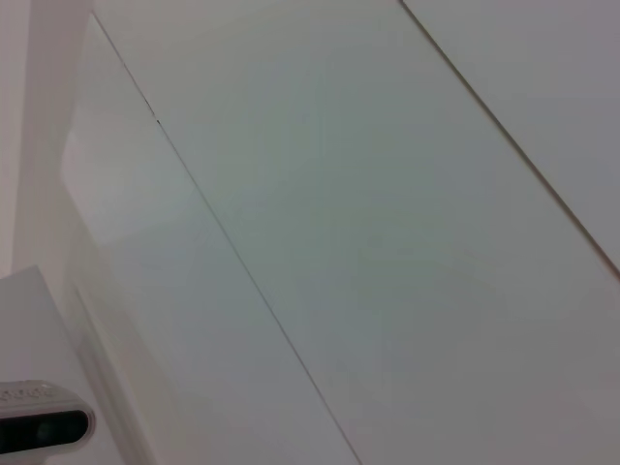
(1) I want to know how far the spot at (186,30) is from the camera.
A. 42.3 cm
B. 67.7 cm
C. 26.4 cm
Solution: B. 67.7 cm
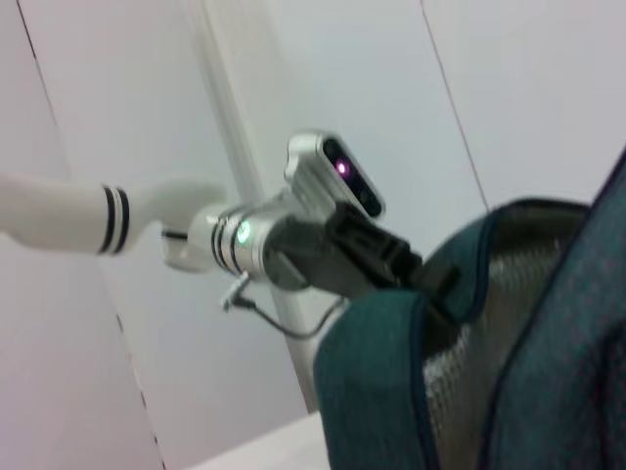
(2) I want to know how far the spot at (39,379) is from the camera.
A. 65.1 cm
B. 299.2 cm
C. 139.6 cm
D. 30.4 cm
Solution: C. 139.6 cm
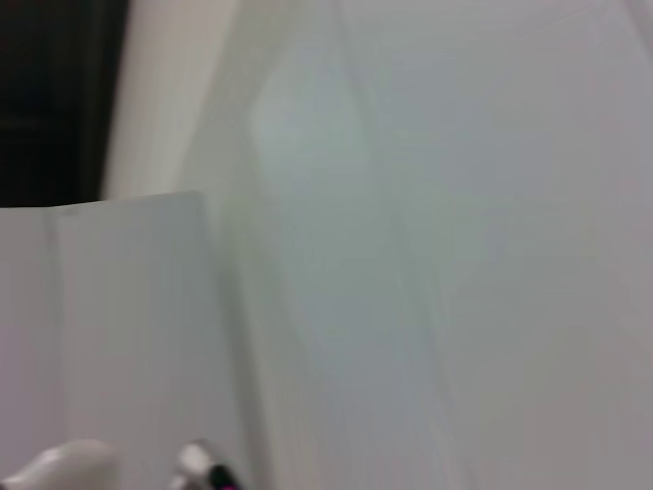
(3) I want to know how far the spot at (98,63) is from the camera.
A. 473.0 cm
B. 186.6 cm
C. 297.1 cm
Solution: C. 297.1 cm
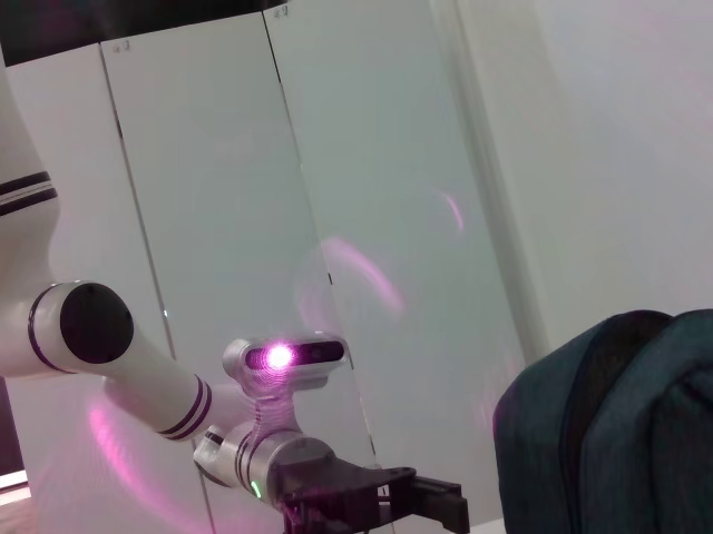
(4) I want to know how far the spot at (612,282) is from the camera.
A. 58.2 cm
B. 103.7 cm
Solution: B. 103.7 cm
